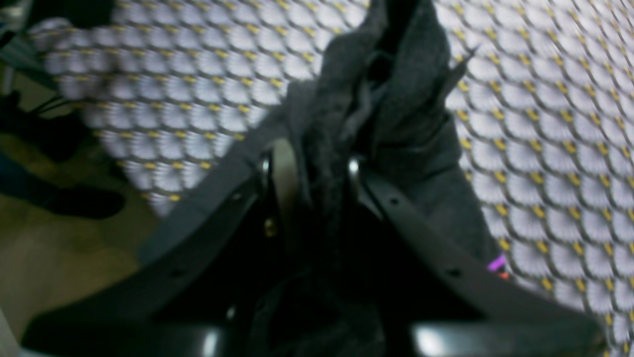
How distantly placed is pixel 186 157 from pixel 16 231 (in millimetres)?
1276

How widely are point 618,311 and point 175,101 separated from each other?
40.1cm

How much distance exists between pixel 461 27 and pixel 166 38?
0.919ft

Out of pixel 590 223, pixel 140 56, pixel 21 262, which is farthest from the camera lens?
pixel 21 262

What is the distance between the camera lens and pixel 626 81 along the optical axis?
23.2 centimetres

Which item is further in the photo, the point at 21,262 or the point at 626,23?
the point at 21,262

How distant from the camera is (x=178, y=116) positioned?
0.25m

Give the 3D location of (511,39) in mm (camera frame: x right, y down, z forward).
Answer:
(176, -127, 245)

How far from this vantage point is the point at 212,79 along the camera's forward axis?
0.836 feet

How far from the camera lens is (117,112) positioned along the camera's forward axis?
248 mm

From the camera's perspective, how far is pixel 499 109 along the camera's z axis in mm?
232

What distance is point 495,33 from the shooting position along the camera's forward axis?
0.810ft

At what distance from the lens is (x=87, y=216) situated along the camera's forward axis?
0.97 m

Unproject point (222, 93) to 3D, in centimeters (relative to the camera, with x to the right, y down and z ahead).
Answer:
(-8.8, -7.9, 25.2)

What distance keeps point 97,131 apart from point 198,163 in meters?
0.10

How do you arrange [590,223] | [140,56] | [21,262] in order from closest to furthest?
[590,223]
[140,56]
[21,262]

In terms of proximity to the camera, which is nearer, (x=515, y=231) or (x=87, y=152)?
(x=515, y=231)

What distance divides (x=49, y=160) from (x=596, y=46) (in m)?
1.52

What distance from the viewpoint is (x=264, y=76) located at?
0.836ft

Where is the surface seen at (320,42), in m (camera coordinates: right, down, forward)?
(0.003, -0.130, 0.258)

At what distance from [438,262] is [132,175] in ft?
0.84

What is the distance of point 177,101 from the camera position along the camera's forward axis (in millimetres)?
250

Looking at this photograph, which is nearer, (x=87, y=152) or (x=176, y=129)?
(x=176, y=129)
